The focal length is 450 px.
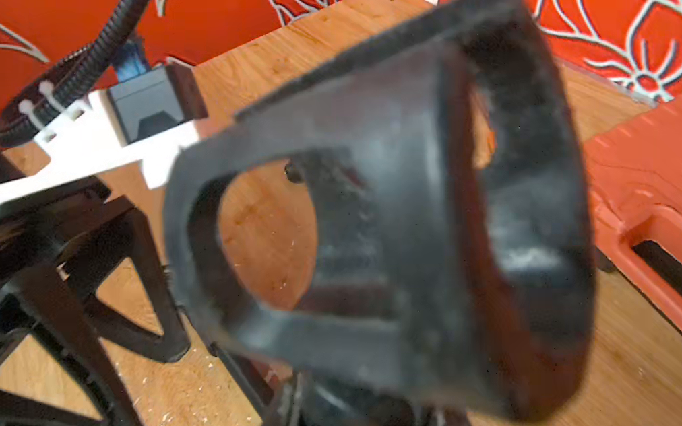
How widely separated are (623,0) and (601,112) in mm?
127

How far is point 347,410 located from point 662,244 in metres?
0.361

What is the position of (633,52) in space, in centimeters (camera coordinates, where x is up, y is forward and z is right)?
(17.8, 49.8, 34.7)

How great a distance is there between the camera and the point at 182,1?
2.239ft

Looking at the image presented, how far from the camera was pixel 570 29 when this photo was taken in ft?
1.815

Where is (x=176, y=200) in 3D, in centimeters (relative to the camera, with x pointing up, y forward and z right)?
(0.2, 6.8, -2.4)

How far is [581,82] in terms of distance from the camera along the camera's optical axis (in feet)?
1.714

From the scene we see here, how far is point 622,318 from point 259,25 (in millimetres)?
674

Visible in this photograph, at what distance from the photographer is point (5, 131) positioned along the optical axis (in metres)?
0.213

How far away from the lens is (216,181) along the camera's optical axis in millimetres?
64

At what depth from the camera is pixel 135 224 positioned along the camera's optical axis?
0.858 feet

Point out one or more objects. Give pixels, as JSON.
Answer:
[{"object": "microphone clip", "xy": [397, 241]}]

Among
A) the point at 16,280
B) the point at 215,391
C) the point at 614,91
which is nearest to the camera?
the point at 16,280

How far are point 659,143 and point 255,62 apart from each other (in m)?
0.533

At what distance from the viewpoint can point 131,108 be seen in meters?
0.196

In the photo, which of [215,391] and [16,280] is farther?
[215,391]

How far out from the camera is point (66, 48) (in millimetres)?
638
